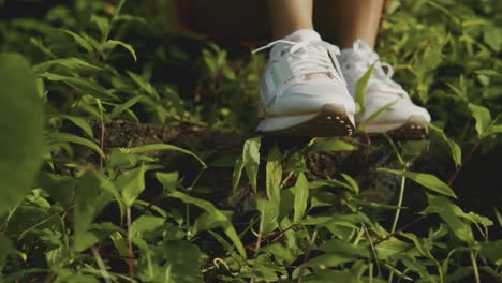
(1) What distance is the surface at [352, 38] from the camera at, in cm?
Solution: 144.0 centimetres.
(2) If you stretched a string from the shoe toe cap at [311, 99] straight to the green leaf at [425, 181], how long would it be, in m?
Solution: 0.160 metres.
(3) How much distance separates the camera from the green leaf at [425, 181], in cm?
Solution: 114.2 centimetres.
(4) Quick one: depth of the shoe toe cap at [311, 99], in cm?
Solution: 121.3 centimetres.
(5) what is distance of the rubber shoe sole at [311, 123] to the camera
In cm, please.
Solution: 121.7 centimetres.
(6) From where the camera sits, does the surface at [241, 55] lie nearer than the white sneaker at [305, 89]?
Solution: No.
